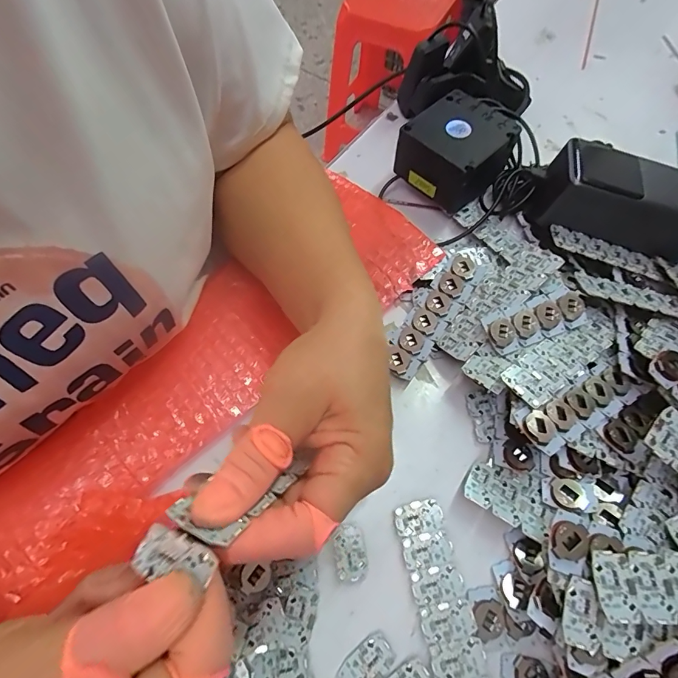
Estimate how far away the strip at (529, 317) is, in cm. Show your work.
Edge pixels: (489, 341), (582, 299)
Real size ≈ 7.0 cm
Size in pixels = √((582 − 489)² + (341 − 299)²) = 102 px
Focal length ≈ 410 px
Depth = focal length × real size ÷ size in pixels = 410 × 7.0 ÷ 102 = 28.1 cm
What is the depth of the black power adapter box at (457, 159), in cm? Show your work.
Edge pixels: (487, 101), (419, 192)
Real size ≈ 9.6 cm
Size in pixels = √((487 − 419)² + (192 − 101)²) = 114 px
Depth = focal length × real size ÷ size in pixels = 410 × 9.6 ÷ 114 = 34.5 cm
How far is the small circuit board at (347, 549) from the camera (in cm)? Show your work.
Edge pixels: (344, 522), (354, 582)
Real size ≈ 3.7 cm
Size in pixels = √((354 − 344)² + (582 − 522)²) = 61 px
Depth = focal length × real size ÷ size in pixels = 410 × 3.7 ÷ 61 = 24.9 cm
